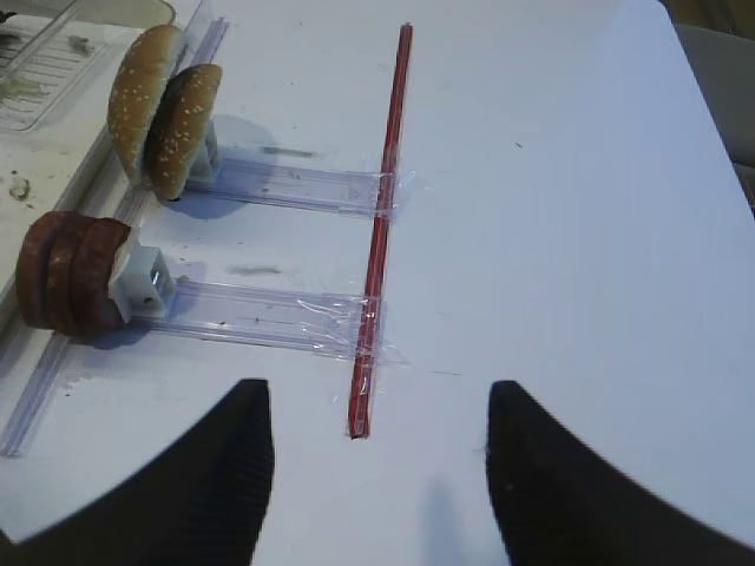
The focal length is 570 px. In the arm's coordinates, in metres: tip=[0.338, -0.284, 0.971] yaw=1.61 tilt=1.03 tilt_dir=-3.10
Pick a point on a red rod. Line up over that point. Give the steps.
Red rod: pixel (381, 236)
Going straight down, the gripper lands: below the image
Error right in the image ≈ 0.000 m
Error up in the image ≈ 0.183 m
Image right, in the arm's axes = (cos(yaw), sin(yaw)) = (cos(1.61), sin(1.61)) = (-0.039, 0.999)
Image up, in the arm's axes = (-sin(yaw), cos(yaw)) = (-0.999, -0.039)
Move = error right × image right + error up × image up = 0.000 × (-0.039, 0.999) + 0.183 × (-0.999, -0.039) = (-0.183, -0.007) m
Target = tip + move = (0.338, -0.284) + (-0.183, -0.007) = (0.155, -0.291) m
Length of the move = √((-0.183)² + (-0.007)²) = 0.183 m
Already lined up (within 0.02 m)? 0.183 ≥ 0.02, so no
